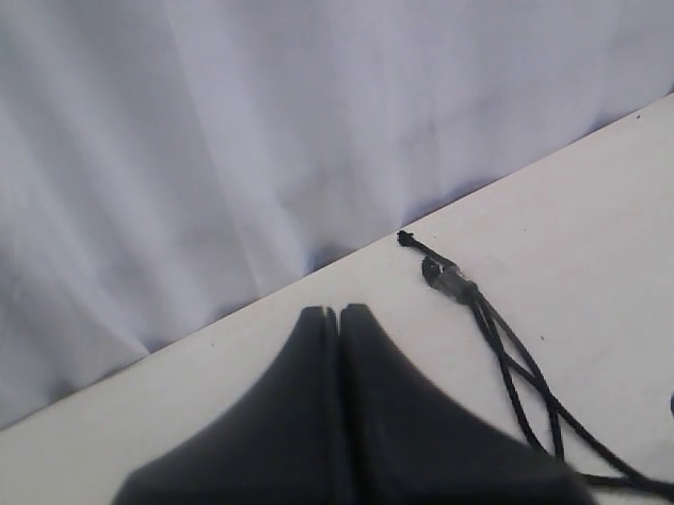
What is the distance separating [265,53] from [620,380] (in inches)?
16.04

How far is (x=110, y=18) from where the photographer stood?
14.95 inches

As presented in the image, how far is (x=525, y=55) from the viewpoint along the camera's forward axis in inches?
23.11

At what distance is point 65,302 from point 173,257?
101mm

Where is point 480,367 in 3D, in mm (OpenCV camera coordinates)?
(130, 103, 483)

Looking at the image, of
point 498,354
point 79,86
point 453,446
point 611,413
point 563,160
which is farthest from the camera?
point 563,160

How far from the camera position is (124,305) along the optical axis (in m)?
0.523

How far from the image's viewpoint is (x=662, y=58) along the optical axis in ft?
2.306

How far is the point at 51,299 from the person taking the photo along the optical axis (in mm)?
465

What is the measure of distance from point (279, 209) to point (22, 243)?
23.2cm

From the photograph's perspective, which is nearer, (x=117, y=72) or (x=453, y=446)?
(x=453, y=446)

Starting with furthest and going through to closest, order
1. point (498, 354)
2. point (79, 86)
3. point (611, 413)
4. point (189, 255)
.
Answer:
1. point (189, 255)
2. point (498, 354)
3. point (611, 413)
4. point (79, 86)

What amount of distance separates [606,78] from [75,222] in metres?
0.642

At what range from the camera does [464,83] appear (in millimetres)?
571

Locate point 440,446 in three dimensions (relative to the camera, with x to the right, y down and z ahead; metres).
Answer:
(0.012, 0.023, 0.063)

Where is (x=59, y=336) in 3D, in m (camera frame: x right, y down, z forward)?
(-0.258, 0.077, 0.494)

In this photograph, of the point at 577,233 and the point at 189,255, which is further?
the point at 577,233

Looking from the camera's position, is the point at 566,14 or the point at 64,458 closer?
the point at 64,458

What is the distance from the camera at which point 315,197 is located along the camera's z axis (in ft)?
1.852

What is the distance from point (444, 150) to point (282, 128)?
8.45 inches

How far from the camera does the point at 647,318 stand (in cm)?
48.7

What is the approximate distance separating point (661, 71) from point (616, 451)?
55.7 cm

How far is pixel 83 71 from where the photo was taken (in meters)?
0.393
